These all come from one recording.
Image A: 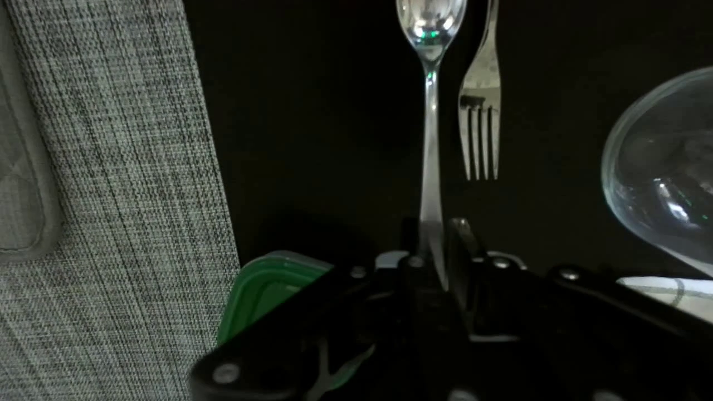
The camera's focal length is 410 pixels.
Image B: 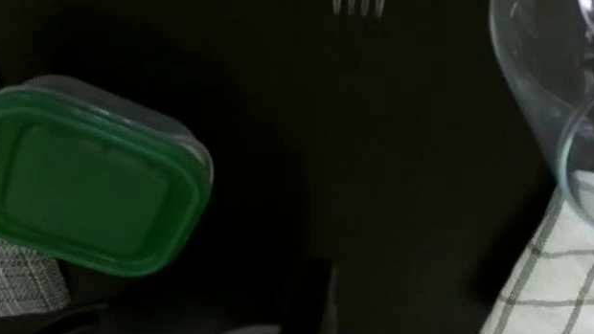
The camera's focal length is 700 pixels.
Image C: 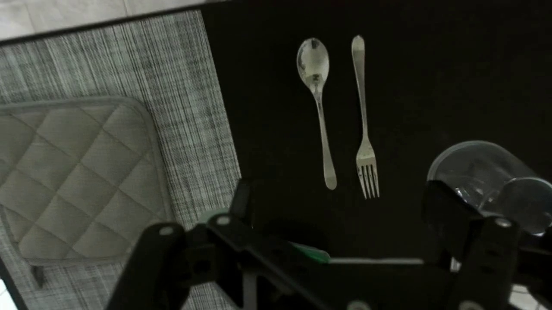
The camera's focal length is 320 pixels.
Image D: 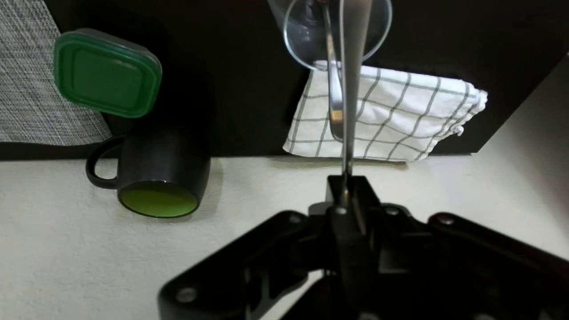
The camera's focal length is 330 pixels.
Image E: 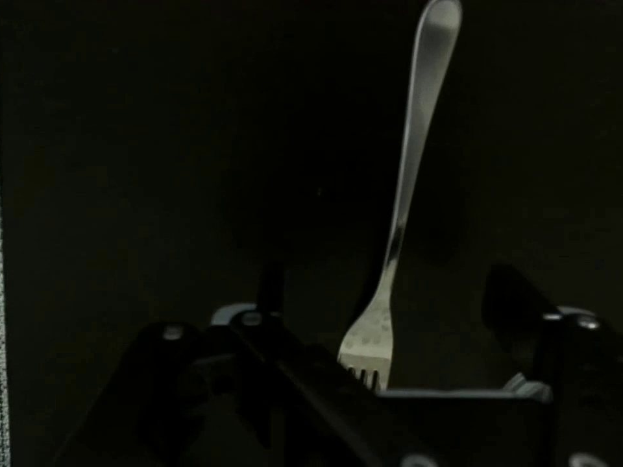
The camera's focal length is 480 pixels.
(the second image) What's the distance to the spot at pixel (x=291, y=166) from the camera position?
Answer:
33.3 centimetres
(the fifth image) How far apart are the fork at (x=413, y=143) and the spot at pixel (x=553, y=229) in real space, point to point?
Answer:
6.7 centimetres
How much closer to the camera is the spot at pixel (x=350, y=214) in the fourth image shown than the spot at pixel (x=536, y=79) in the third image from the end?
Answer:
21.2 centimetres
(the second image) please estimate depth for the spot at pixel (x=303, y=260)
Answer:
38.0 centimetres
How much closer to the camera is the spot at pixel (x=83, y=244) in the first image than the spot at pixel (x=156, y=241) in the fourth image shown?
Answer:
15.5 centimetres
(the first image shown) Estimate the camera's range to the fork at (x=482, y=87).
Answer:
21.7 centimetres
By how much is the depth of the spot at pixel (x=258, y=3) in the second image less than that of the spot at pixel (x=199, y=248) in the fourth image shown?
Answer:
13.9 centimetres
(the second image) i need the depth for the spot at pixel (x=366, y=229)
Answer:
35.8 centimetres
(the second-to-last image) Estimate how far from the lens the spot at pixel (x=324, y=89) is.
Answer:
37.9 centimetres
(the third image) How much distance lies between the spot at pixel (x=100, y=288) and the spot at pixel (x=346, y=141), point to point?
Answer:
38.4 centimetres
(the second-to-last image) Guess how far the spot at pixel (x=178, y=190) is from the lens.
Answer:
35.8 centimetres
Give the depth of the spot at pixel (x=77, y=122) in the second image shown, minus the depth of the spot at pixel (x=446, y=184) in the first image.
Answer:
3.7 centimetres
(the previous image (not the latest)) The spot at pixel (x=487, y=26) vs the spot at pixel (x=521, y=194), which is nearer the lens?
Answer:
the spot at pixel (x=487, y=26)
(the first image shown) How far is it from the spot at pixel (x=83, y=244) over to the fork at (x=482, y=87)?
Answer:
25.9 centimetres
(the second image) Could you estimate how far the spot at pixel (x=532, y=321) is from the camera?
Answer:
35.9 centimetres
